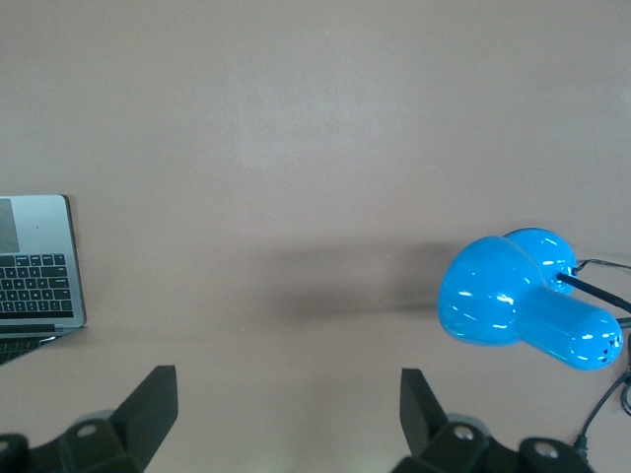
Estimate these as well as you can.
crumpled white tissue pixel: not visible
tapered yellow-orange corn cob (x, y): tapered yellow-orange corn cob not found
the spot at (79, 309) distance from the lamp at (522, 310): 24.5 inches
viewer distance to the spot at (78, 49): 21.4 inches
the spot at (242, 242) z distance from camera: 23.1 inches
